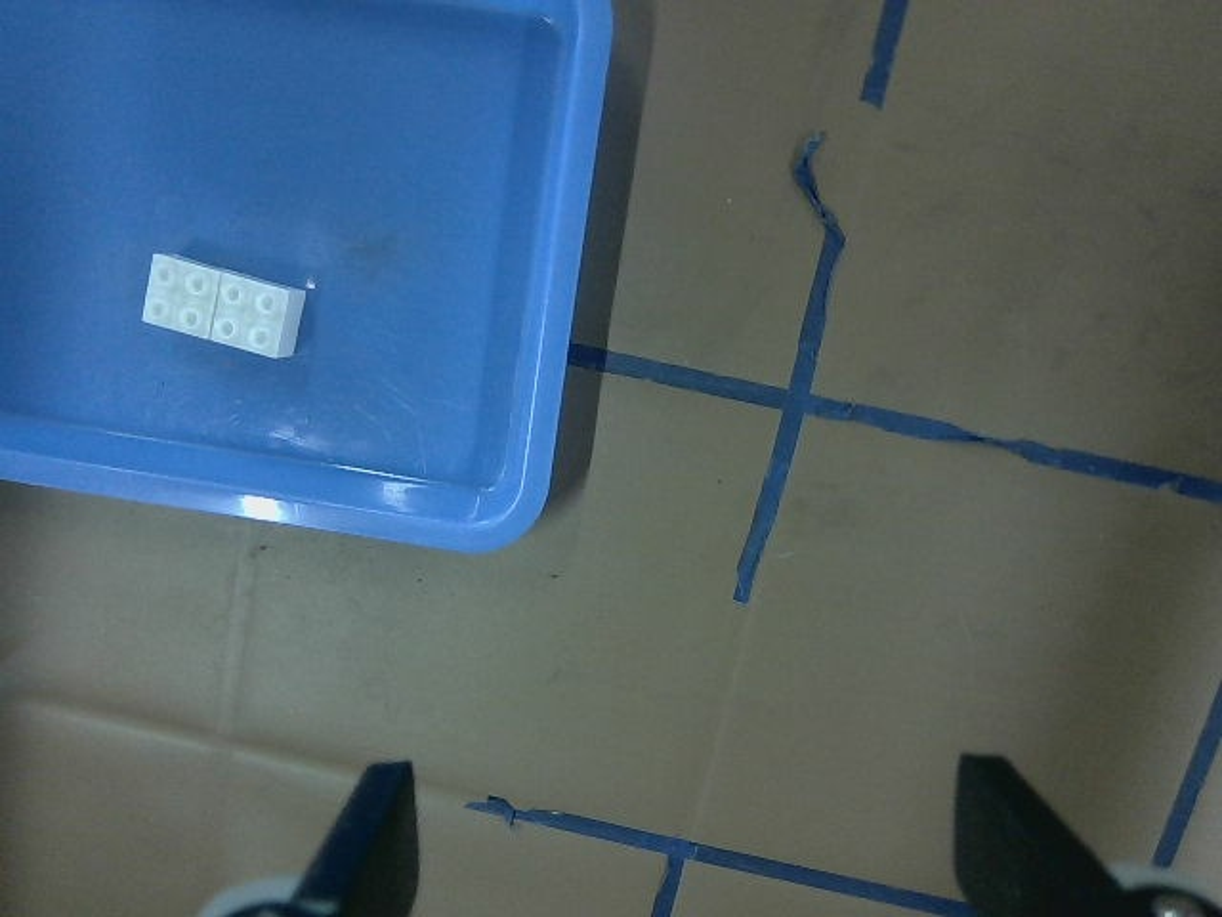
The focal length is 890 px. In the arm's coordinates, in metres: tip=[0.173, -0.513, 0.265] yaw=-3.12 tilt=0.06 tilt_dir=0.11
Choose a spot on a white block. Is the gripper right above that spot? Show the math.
White block: at (180, 297)
Going straight down, the gripper lands at: (672, 513)
Gap right in the picture ≈ -0.224 m
Gap up in the picture ≈ 0.106 m
Picture right, in the arm's axes = (cos(yaw), sin(yaw)) = (cos(-3.12), sin(-3.12)) = (-1.000, -0.022)
Picture up, in the arm's axes = (-sin(yaw), cos(yaw)) = (0.022, -1.000)
Move = gap right × picture right + gap up × picture up = -0.224 × (-1.000, -0.022) + 0.106 × (0.022, -1.000) = (0.226, -0.101) m
New position = tip + move = (0.173, -0.513) + (0.226, -0.101) = (0.399, -0.614) m
Distance to move = √(0.226² + (-0.101)²) = 0.248 m
Lined up (within 0.02 m)? 0.248 ≥ 0.02, so no
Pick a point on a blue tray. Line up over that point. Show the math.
Blue tray: at (384, 153)
Going straight down, the gripper lands at: (672, 513)
Gap right in the picture ≈ -0.130 m
Gap up in the picture ≈ 0.170 m
Picture right, in the arm's axes = (cos(yaw), sin(yaw)) = (cos(-3.12), sin(-3.12)) = (-1.000, -0.022)
Picture up, in the arm's axes = (-sin(yaw), cos(yaw)) = (0.022, -1.000)
Move = gap right × picture right + gap up × picture up = -0.130 × (-1.000, -0.022) + 0.170 × (0.022, -1.000) = (0.134, -0.167) m
New position = tip + move = (0.173, -0.513) + (0.134, -0.167) = (0.307, -0.680) m
Distance to move = √(0.134² + (-0.167)²) = 0.214 m
Lined up before the move (within 0.02 m)? 0.214 ≥ 0.02, so no
